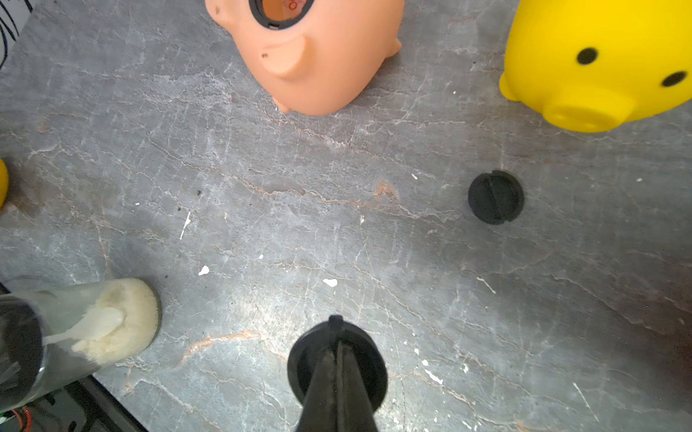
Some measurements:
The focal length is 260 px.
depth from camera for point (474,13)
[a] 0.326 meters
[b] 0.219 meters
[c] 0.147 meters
b

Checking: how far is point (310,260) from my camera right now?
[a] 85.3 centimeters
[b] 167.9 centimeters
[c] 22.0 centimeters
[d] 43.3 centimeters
c

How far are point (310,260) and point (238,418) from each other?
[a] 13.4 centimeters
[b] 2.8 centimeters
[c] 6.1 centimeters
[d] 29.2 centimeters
a

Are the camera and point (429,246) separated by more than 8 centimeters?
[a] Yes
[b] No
a

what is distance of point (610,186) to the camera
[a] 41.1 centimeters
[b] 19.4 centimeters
b

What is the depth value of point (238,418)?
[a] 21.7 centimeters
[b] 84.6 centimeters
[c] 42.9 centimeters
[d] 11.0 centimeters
a

